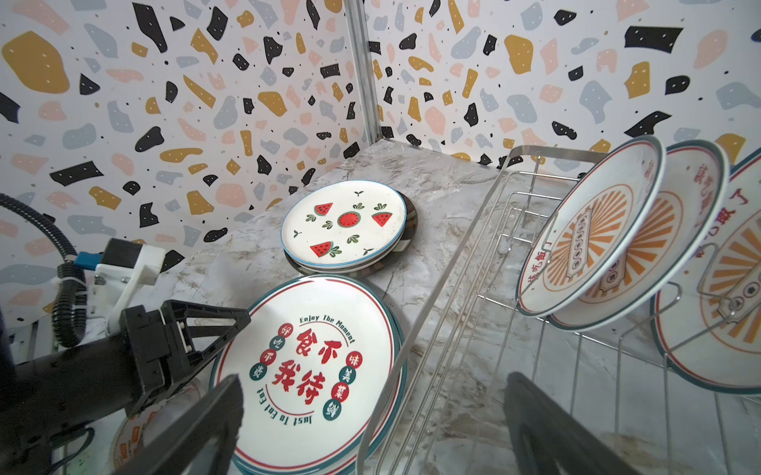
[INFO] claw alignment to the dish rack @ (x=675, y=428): Right by 25.3 centimeters; down by 14.7 centimeters.
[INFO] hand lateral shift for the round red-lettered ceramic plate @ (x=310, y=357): Left by 7.1 centimeters.
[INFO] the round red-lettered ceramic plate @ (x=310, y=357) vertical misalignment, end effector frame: Down by 16.6 centimeters.
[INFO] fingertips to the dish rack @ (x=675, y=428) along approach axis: 6.6 centimeters.
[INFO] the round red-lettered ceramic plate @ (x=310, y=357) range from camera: 30.4 centimeters.
